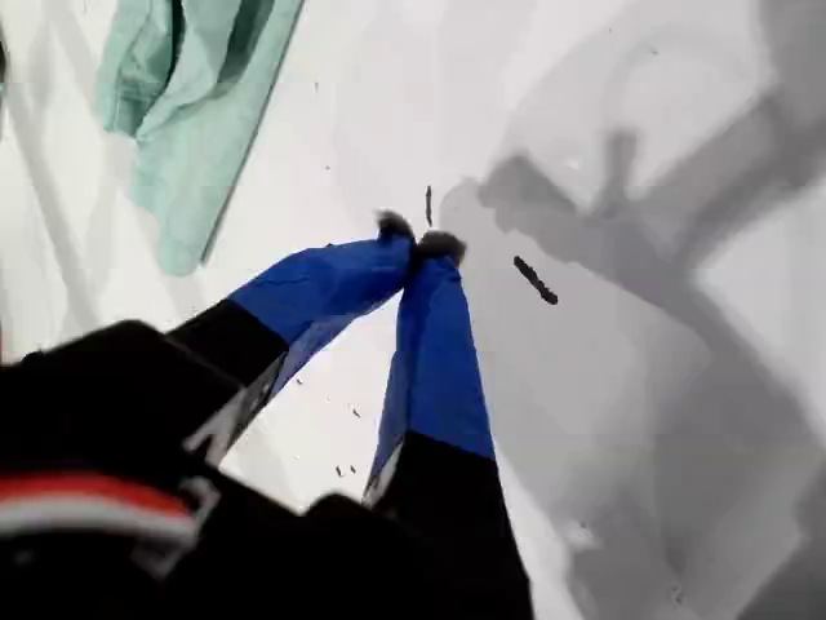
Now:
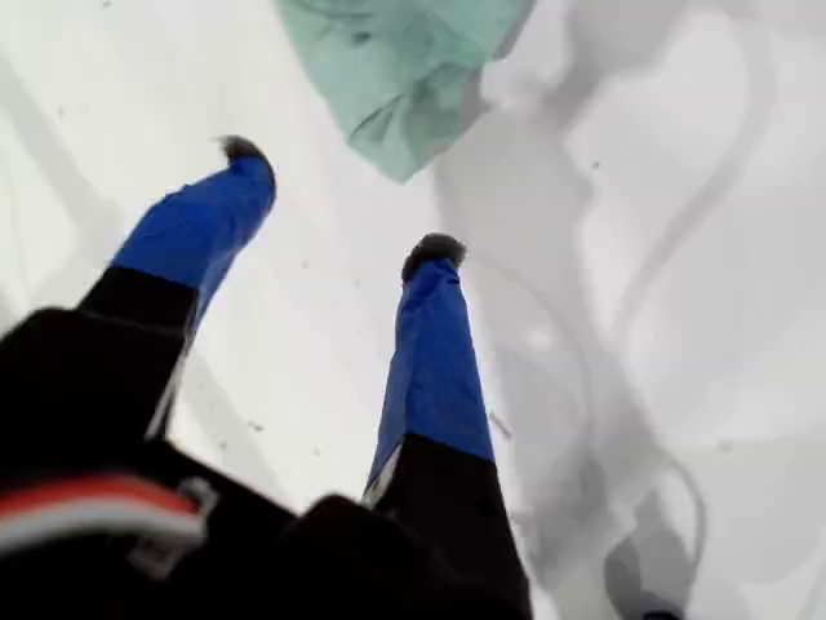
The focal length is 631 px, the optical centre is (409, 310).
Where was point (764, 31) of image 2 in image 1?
out of view
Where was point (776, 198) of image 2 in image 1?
out of view
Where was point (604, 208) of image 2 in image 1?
out of view
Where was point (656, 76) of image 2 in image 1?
out of view
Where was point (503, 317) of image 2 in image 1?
[474, 180]
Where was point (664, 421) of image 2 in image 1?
[797, 343]
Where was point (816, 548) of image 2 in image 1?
out of view
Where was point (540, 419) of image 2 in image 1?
[555, 361]
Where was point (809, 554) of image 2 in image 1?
out of view
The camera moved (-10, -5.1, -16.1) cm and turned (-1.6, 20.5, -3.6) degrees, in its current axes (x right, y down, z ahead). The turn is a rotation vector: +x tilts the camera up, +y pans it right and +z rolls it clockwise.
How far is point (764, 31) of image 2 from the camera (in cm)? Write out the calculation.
Same point in image 1: out of view, so can't triangulate
Depth by eye ≈ 27.0 cm
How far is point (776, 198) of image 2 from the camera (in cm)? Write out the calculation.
Same point in image 1: out of view, so can't triangulate
Depth by eye ≈ 28.3 cm
